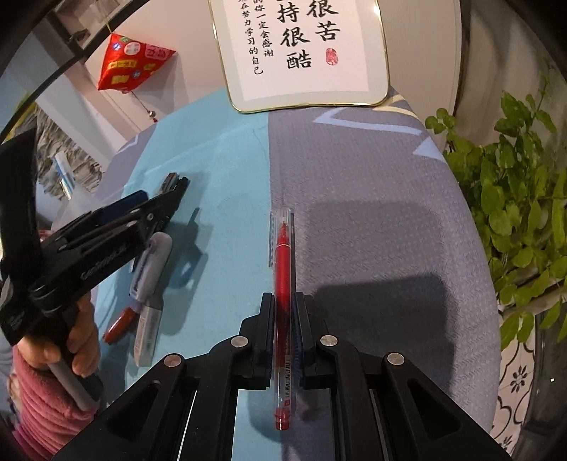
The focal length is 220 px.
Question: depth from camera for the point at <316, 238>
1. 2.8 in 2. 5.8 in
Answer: 2

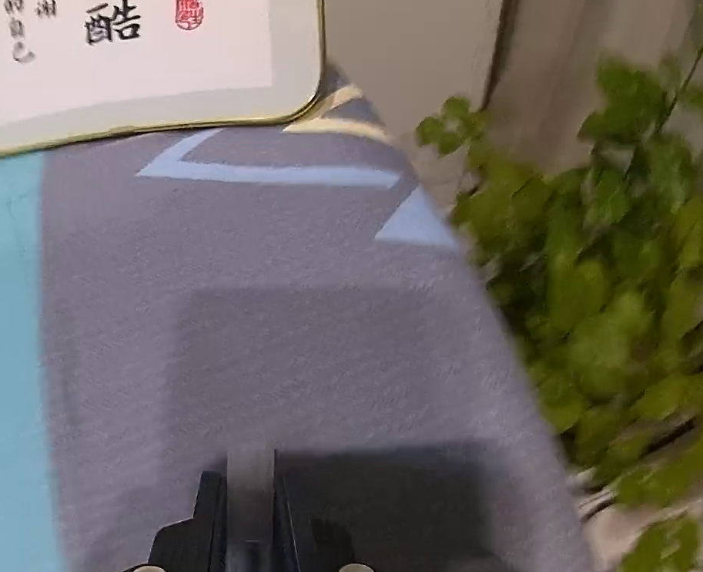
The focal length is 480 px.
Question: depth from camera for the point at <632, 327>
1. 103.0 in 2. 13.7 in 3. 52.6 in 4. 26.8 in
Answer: 2

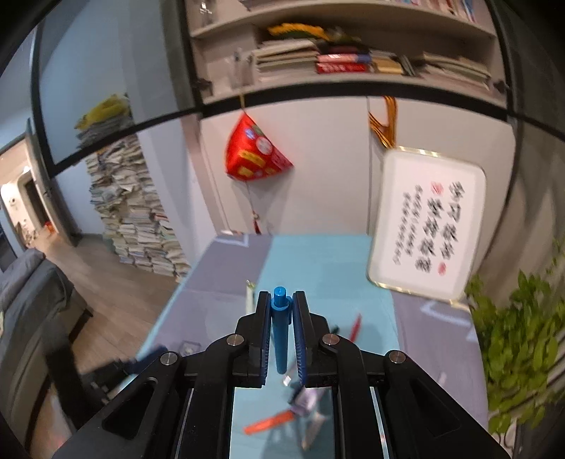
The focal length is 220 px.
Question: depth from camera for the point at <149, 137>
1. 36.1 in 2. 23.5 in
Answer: 2

